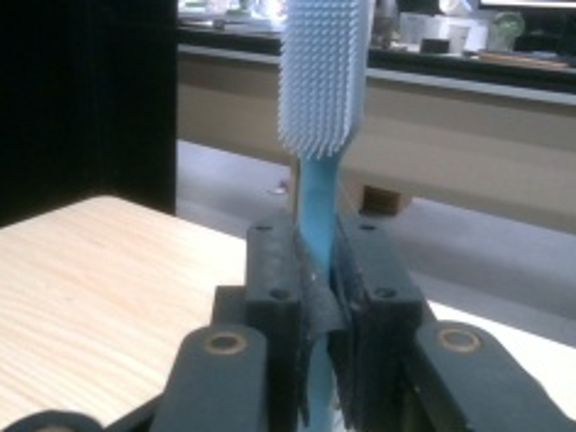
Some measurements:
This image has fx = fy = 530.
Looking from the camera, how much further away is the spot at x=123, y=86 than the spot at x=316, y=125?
approx. 133.5 cm

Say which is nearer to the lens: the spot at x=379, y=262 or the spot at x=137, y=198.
the spot at x=379, y=262

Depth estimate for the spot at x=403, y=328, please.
approx. 7.7 cm

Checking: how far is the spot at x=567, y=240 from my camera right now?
approx. 227.0 cm

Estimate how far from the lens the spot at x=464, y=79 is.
approx. 106.2 cm

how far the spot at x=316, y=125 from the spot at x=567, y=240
approx. 247.6 cm

